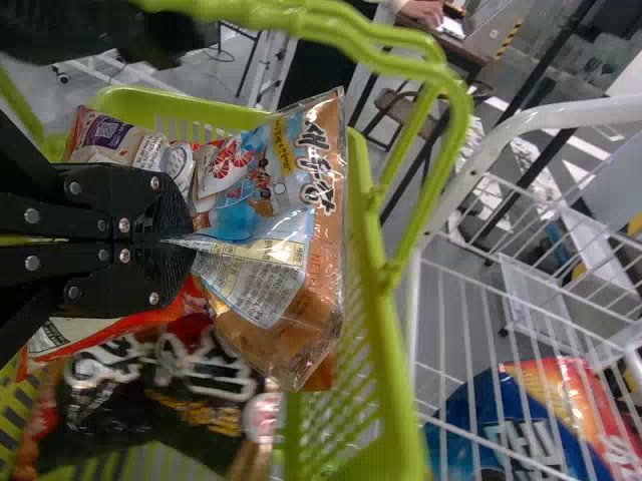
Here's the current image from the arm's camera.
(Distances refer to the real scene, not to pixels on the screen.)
est. distance pixel (1, 268) to pixel (365, 204) = 26 cm
farther one between pixel (91, 288) and pixel (524, 388) = pixel (524, 388)
distance camera to pixel (365, 204) = 32 cm
foreground pick, pixel (445, 198) vs pixel (380, 146) = pixel (445, 198)
camera-to-pixel (1, 268) distance = 9 cm
point-to-point distance pixel (445, 198)–pixel (380, 146) = 260 cm
